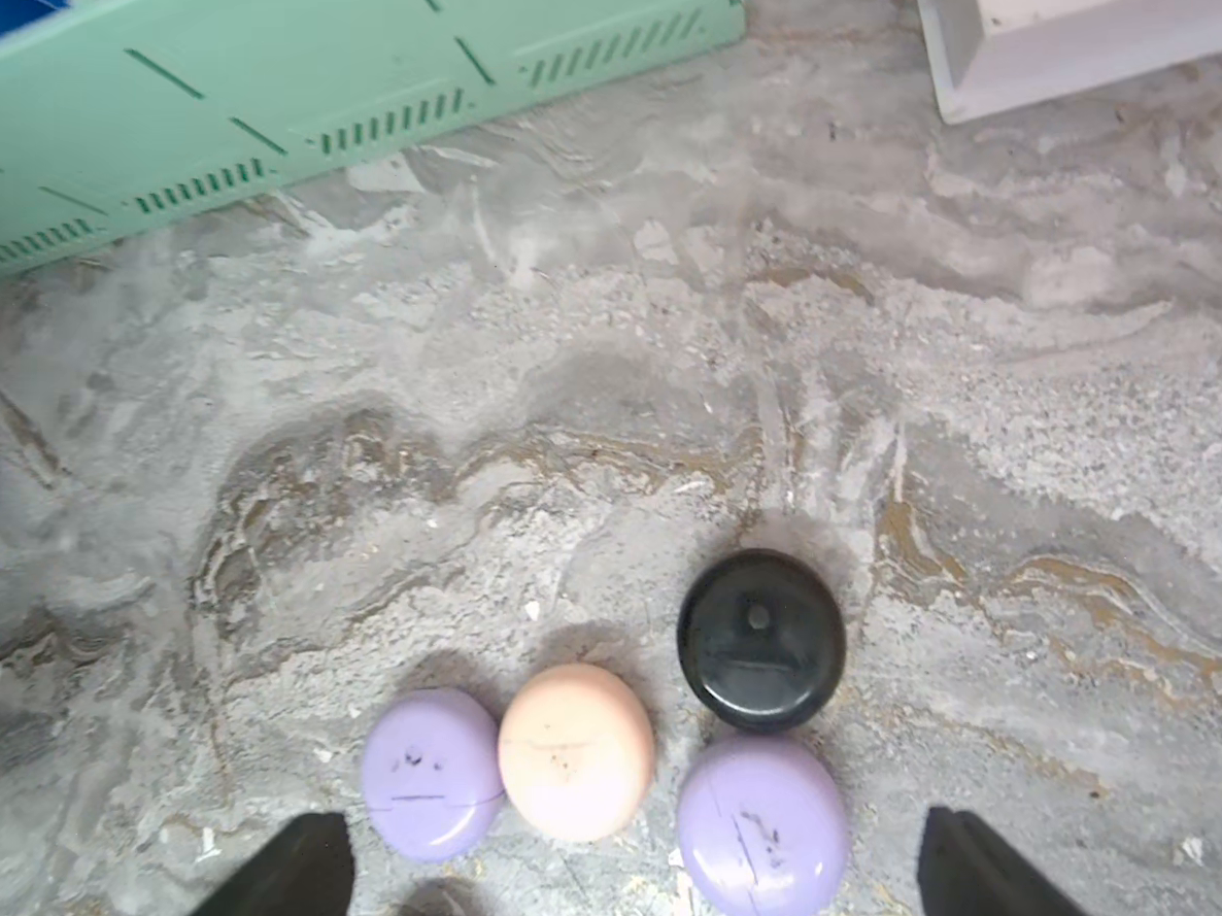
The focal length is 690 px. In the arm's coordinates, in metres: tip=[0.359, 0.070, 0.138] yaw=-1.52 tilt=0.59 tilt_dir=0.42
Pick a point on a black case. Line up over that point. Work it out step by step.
Black case: pixel (759, 640)
Spot straight below the gripper: (732, 674)
Gap right in the picture: about 0.007 m
Gap up in the picture: about 0.010 m
Picture right, in the arm's axes = (cos(yaw), sin(yaw)) = (cos(-1.52), sin(-1.52)) = (0.051, -0.999)
Picture up, in the arm's axes = (-sin(yaw), cos(yaw)) = (0.999, 0.051)
Move = gap right * picture right + gap up * picture up = 0.007 * (0.051, -0.999) + 0.010 * (0.999, 0.051) = (0.010, -0.006) m
Goal = tip + move = (0.359, 0.070) + (0.010, -0.006) = (0.369, 0.064) m
Length of the move = sqrt(0.010^2 + (-0.006)^2) = 0.012 m
Lined up to begin with (within 0.02 m)? 0.012 < 0.02, so yes
